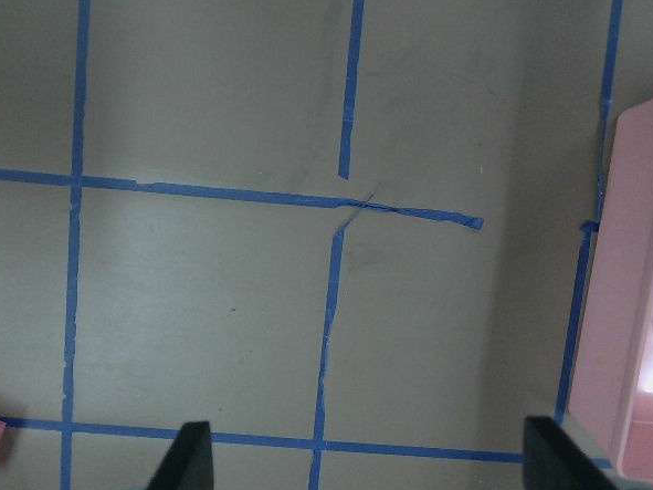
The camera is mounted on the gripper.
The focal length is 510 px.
Operator: Are the camera and the spot at [301, 77] less than 0.7 m apart? Answer yes or no.
Robot: Yes.
Operator: Under 0.69 m from the camera, the spot at [196, 22]? Answer yes or no.
Robot: Yes.
Operator: Tell me how far into the scene the spot at [535, 381] sits, measured from the camera. (Unit: meters)
Robot: 0.504 m.
Operator: What's the camera's distance to the spot at [333, 369]? (Unit: meters)
Robot: 0.495 m.
Operator: Estimate the distance from the camera to the spot at [490, 394]. (Unit: meters)
Robot: 0.504 m.
